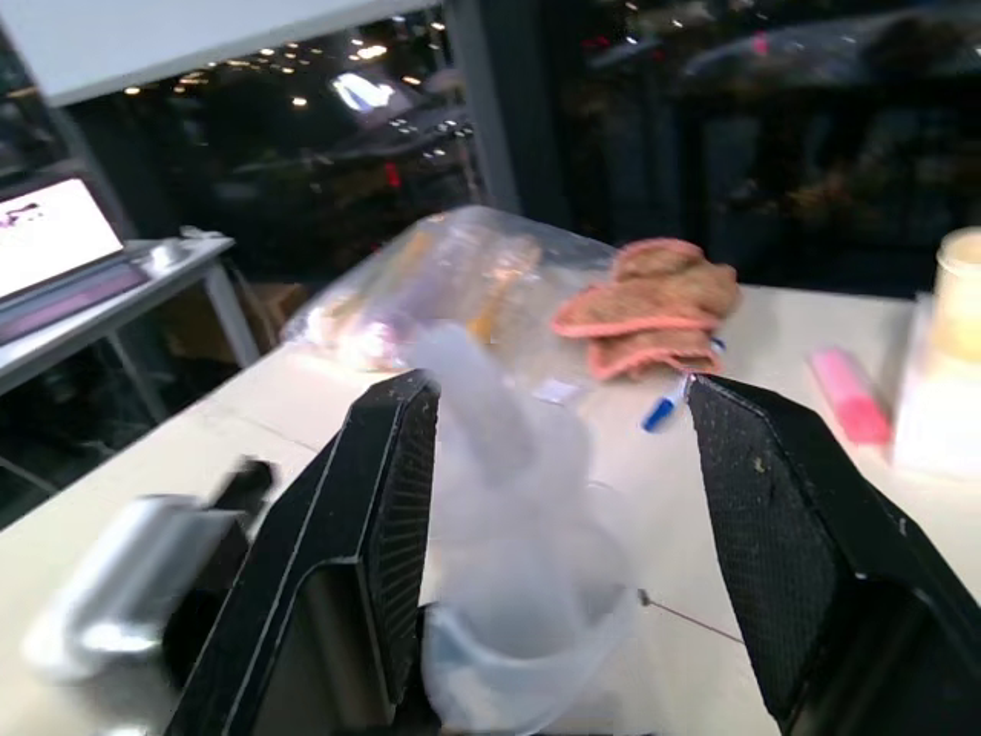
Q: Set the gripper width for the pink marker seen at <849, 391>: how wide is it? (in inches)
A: The pink marker seen at <849, 391> is roughly 1.4 inches across.
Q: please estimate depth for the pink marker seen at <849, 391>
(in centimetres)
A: The z-distance from the camera to the pink marker seen at <849, 391> is 44.5 centimetres.
